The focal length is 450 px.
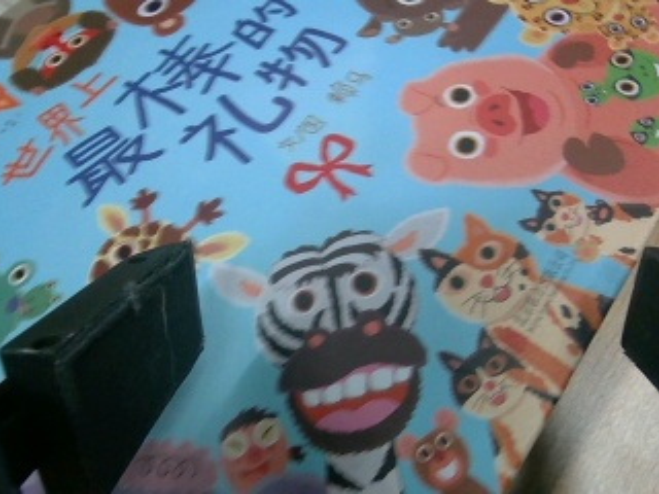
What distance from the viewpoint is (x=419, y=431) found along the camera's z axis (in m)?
0.08

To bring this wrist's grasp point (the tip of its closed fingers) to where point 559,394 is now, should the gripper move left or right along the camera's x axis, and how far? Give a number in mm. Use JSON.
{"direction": "right", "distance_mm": 24}

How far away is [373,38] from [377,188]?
64 mm

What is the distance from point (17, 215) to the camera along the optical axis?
0.498ft

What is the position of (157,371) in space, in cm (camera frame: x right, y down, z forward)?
(-2.8, 2.1, 7.7)

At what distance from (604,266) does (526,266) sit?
0.052ft

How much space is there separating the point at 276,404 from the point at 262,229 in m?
0.05

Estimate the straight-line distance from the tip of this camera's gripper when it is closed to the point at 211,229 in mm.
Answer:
58

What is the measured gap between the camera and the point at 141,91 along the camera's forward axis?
0.539 feet

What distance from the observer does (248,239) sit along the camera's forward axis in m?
0.12

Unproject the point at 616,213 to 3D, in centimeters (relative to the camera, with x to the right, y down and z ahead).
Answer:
(6.4, -0.8, 9.4)

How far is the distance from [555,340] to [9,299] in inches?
5.43

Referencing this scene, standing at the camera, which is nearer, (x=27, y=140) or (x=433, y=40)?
(x=433, y=40)

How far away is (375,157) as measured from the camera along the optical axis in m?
0.12

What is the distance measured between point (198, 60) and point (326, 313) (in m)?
0.12

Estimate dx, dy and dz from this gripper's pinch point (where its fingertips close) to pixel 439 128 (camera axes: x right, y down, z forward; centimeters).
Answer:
(0.9, -3.9, 0.5)

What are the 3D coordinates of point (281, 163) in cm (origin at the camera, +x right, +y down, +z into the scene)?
(-1.3, -2.3, 12.5)

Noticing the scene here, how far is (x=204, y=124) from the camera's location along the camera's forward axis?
15.0cm

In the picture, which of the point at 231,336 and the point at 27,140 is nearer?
the point at 231,336

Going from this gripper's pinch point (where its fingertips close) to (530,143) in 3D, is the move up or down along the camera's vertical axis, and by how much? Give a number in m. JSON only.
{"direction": "up", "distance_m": 0.033}

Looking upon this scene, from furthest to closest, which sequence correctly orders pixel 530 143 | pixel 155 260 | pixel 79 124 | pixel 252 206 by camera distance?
pixel 79 124
pixel 252 206
pixel 530 143
pixel 155 260

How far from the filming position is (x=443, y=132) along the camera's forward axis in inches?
4.55

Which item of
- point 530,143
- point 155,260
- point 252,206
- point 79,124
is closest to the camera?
point 155,260

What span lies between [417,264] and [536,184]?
35 mm

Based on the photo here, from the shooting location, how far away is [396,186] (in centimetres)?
11.0

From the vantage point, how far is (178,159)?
0.15 meters
